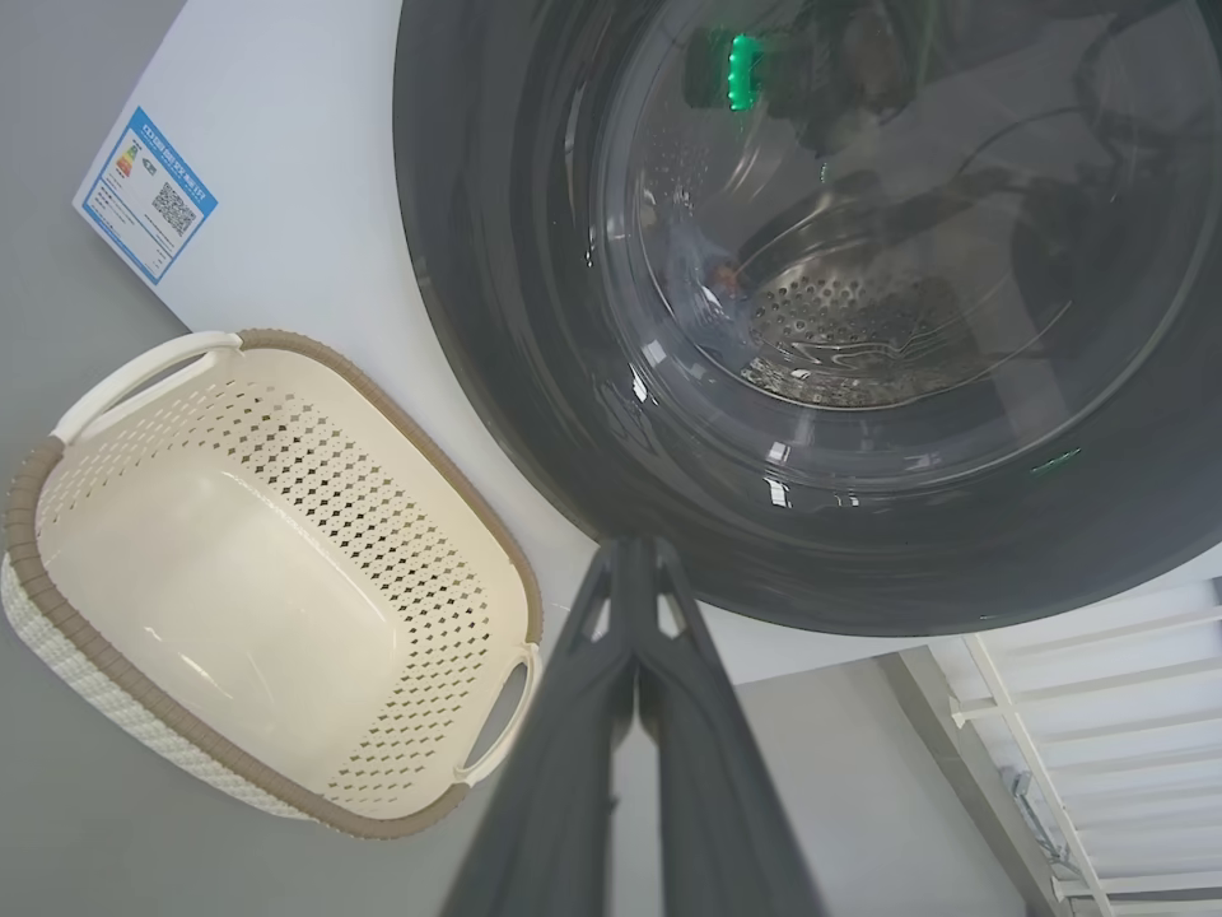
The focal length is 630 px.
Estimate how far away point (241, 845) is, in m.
0.365
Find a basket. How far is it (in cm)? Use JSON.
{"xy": [270, 590], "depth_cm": 45.8}
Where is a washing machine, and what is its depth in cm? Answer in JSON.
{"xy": [909, 297], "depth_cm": 33.8}
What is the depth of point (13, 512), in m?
0.256
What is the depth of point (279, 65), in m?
0.325
